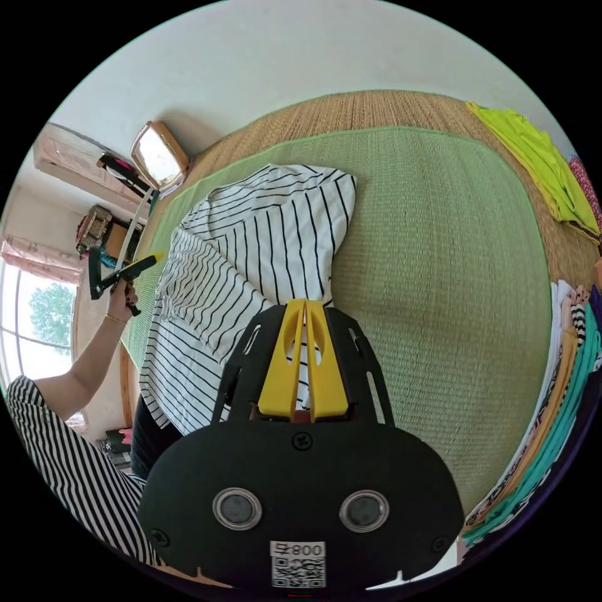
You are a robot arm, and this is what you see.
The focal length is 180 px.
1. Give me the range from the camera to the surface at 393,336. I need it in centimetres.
18.2 cm
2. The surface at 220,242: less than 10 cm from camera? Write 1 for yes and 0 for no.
0
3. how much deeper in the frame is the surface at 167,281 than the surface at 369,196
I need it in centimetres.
21.0 cm
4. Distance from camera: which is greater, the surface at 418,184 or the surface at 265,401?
the surface at 418,184
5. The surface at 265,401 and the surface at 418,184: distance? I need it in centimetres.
31.4 cm
